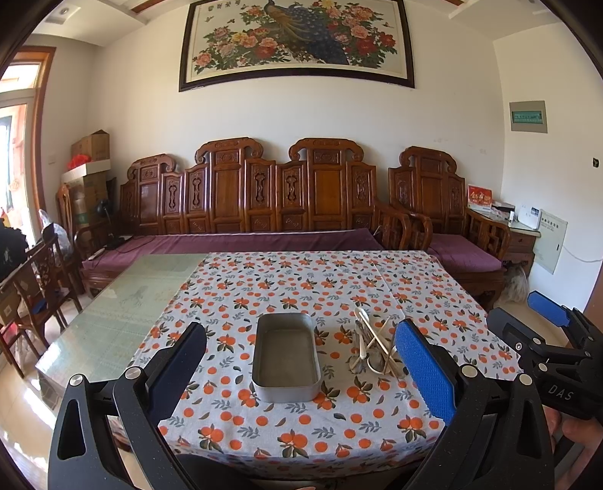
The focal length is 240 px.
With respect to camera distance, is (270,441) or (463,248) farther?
(463,248)

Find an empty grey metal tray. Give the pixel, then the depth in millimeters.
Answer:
(286, 358), 462 millimeters

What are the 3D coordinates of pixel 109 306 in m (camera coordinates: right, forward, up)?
(-0.658, 0.581, -0.201)

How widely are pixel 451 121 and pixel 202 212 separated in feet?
6.93

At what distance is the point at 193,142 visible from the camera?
5.071ft

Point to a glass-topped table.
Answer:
(125,298)

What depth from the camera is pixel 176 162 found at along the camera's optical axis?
1591 millimetres

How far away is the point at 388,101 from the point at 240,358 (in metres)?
1.83

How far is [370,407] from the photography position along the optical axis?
33.7cm

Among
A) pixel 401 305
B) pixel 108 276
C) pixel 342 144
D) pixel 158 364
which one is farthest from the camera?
pixel 342 144

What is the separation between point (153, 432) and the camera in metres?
0.04

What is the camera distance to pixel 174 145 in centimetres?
154.6

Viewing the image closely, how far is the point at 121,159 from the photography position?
1.55m

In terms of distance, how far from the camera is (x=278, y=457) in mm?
252

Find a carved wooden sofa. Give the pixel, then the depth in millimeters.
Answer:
[263, 210], 1611 millimeters

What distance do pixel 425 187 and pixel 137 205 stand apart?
2.32 m

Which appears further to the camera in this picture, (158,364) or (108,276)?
(108,276)

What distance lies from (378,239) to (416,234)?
28.3 centimetres

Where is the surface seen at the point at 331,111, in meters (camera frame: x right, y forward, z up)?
(0.216, 1.485, 0.959)

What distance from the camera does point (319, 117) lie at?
150.1 centimetres
